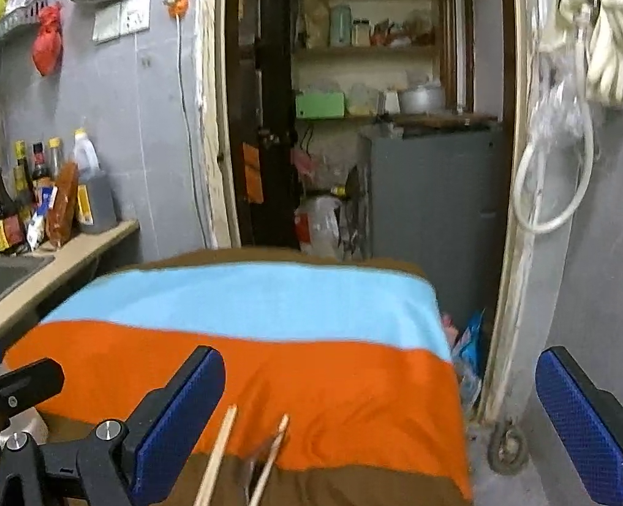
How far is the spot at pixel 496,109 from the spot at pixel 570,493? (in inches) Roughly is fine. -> 54
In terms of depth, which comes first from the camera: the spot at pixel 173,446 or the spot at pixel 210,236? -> spot at pixel 173,446
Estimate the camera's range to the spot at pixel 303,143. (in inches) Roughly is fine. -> 82
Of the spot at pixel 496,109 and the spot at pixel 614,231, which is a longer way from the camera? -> spot at pixel 496,109
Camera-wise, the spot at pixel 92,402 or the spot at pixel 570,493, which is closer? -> spot at pixel 92,402
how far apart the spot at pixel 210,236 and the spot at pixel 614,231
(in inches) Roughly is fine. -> 35
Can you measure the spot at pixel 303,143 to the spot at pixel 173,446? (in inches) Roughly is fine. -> 83
